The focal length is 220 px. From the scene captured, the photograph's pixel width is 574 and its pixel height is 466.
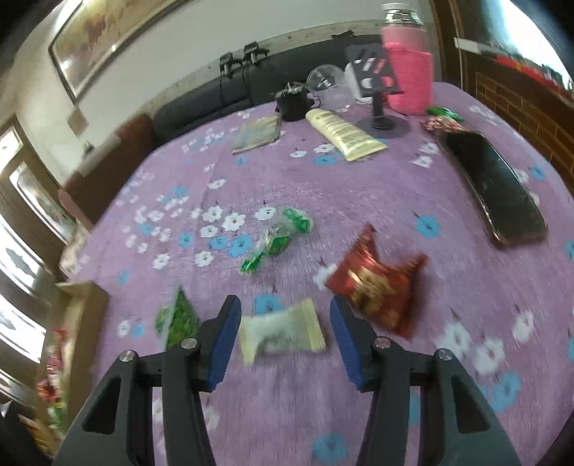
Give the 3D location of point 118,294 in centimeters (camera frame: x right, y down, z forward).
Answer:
(-21.9, 6.8, 22.1)

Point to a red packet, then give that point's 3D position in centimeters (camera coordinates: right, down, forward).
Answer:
[377,287], at (5.0, 2.5, 11.2)

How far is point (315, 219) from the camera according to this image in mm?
189

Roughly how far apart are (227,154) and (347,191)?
23.5cm

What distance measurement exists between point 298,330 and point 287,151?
232 millimetres

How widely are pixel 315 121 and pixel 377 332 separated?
0.909ft

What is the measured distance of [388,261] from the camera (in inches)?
5.62

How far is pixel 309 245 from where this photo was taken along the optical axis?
0.17 m

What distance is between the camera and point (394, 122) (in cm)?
25.0

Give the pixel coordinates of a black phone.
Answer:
(497, 186)

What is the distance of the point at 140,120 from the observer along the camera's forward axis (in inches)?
49.22

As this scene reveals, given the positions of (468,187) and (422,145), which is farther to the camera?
(422,145)

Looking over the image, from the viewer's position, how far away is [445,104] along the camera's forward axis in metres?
0.23

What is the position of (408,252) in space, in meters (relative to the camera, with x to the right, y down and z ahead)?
(0.087, 0.007, 0.140)

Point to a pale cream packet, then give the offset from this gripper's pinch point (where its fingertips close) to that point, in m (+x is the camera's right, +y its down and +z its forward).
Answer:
(282, 337), offset (-0.003, 0.021, -0.004)

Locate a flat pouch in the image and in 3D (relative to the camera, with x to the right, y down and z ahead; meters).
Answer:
[257, 134], at (-0.049, -0.181, 0.338)

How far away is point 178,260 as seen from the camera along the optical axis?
0.21 meters

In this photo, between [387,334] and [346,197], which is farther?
[346,197]

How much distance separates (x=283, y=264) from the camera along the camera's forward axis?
0.17 meters

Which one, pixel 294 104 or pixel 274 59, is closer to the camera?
pixel 294 104

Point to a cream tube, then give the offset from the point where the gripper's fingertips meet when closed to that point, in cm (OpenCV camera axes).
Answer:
[344, 134], offset (6.9, -16.4, 10.4)

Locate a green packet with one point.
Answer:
(178, 319)

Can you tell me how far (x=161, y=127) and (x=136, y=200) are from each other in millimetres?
1263
